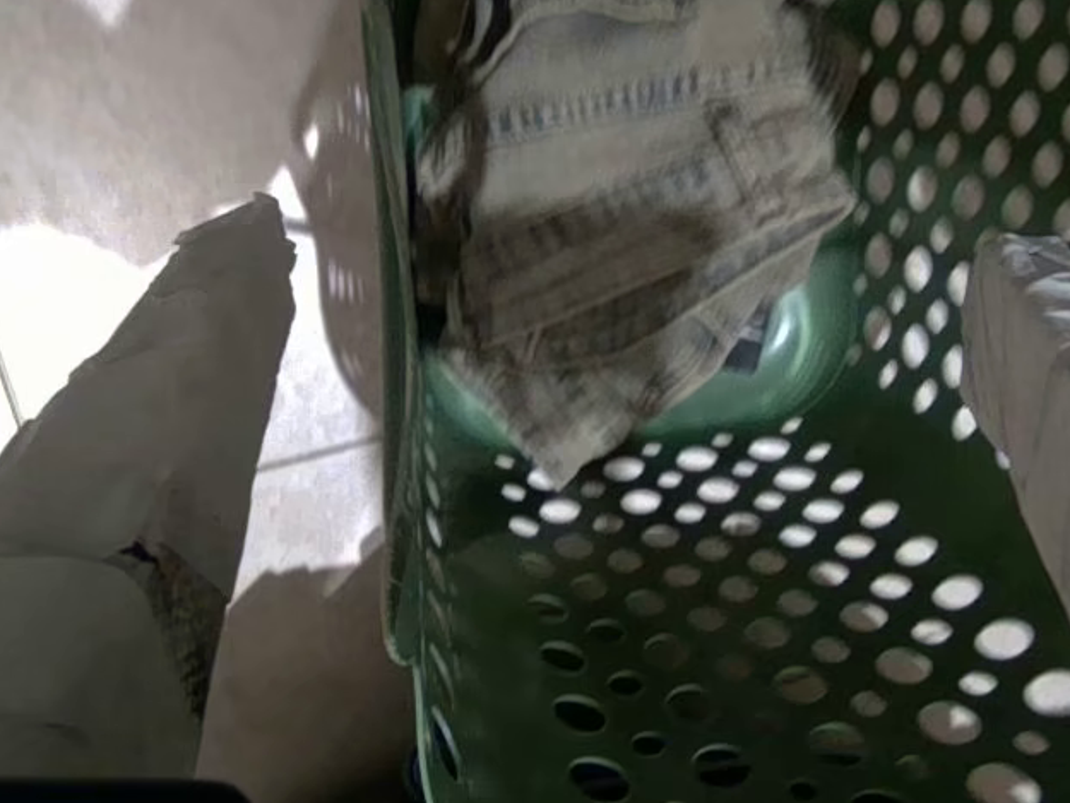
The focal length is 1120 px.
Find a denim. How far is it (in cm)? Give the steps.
Pixel: (630, 192)
Edges: (444, 113), (836, 113)
Span in pixels = 836 - 444 = 392 px
Actual span: about 17.5 cm
Depth = focal length * actual span / span in pixels = 1120 * 17.5 / 392 = 50.0 cm
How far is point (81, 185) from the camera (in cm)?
53.2
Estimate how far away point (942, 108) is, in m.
0.454
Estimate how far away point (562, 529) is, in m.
0.466
